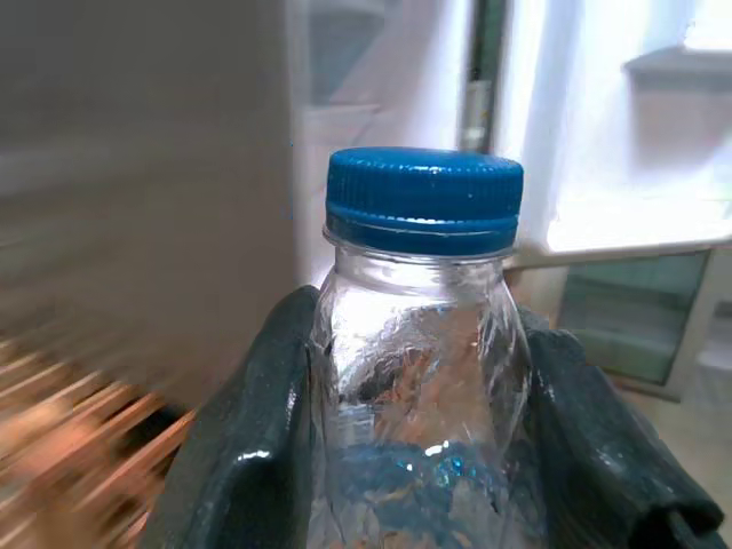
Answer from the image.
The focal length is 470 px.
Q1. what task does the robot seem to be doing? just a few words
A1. picking up or moving a bottle

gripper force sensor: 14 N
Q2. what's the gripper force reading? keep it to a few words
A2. 14 N

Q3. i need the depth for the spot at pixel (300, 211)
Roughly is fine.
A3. 255 mm.

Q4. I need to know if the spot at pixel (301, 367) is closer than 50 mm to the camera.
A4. No.

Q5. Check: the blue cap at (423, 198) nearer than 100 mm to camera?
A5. Yes.

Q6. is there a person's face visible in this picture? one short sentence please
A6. no, there's no face in view.

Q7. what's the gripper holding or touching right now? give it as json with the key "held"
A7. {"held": "clear plastic bottle"}

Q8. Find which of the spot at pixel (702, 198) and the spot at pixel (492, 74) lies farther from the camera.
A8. The spot at pixel (702, 198).

